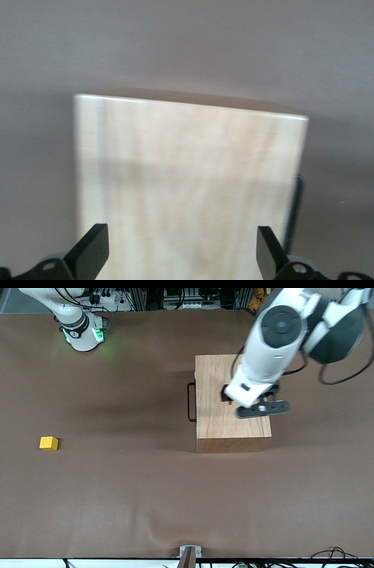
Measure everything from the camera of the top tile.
Question: find the forward offset of the wooden box at pixel <190, 193> from the fingertips along the approach axis
A) 14 cm
B) 30 cm
C) 63 cm
Answer: A) 14 cm

